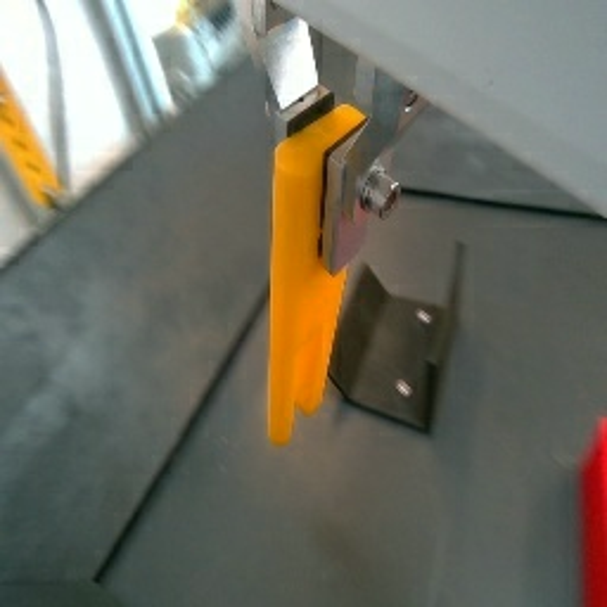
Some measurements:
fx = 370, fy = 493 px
Please report the distance between the lens and pixel (413, 586). Give it in mm. Answer in JSON.

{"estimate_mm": 269}

how far pixel (131, 548) from pixel (77, 311)
Give it in mm. Answer in JSON.

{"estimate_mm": 175}

What depth does the camera see pixel (354, 375) at (mm)? Answer in JSON.

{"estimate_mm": 372}

Looking at this photo, what's the depth of pixel (50, 119) (mm)? Answer in JSON.

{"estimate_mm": 448}

what is distance of pixel (77, 311) to the camera
Give it in mm. Answer in JSON.

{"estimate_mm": 360}

What is the distance between the camera and pixel (280, 122) (mm)? Answer in JSON.

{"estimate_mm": 121}

How far is pixel (131, 480) from where the picture was taken (mm)? Answer in JSON.

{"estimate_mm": 342}

